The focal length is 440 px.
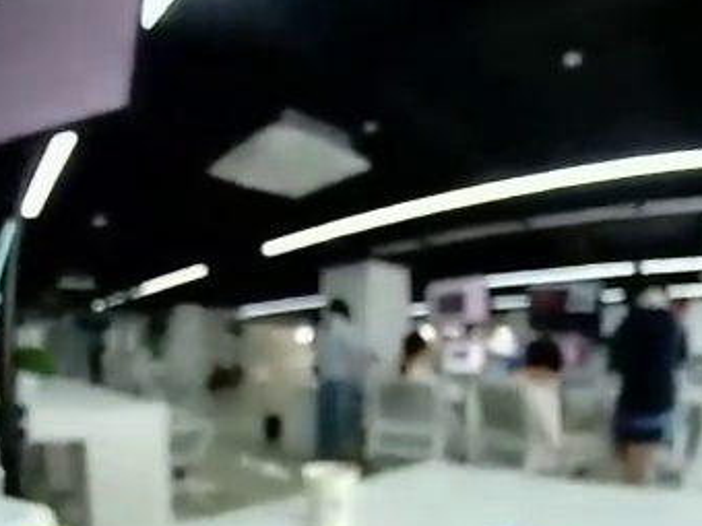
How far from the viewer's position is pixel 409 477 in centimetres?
77.1

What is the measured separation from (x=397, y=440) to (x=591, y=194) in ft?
11.46

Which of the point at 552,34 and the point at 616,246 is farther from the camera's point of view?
the point at 616,246

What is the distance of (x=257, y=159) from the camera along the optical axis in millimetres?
3280

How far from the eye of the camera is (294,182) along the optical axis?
12.181 feet

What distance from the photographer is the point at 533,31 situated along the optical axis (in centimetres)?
214.5

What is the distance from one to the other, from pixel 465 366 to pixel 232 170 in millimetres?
2403

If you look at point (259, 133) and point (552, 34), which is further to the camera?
point (259, 133)

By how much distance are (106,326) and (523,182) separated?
447.4 cm

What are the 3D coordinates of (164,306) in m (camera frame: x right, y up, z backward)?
(-2.040, -0.439, -4.499)

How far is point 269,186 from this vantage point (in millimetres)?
3747

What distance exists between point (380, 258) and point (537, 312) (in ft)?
7.09

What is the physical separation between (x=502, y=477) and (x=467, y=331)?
8.640ft

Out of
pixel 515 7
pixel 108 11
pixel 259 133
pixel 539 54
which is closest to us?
pixel 108 11

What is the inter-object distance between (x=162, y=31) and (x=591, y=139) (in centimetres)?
317.9

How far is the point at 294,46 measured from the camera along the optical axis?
2371mm

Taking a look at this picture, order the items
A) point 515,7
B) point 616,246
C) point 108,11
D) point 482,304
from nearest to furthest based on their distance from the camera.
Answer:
point 108,11, point 515,7, point 482,304, point 616,246

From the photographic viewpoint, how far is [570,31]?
2084mm

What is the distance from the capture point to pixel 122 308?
171.56 inches

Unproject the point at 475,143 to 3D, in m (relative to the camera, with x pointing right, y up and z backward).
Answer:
(1.030, 0.993, -3.406)

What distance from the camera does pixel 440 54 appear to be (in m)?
2.44

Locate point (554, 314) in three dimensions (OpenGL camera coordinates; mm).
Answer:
(1489, -309, -2947)
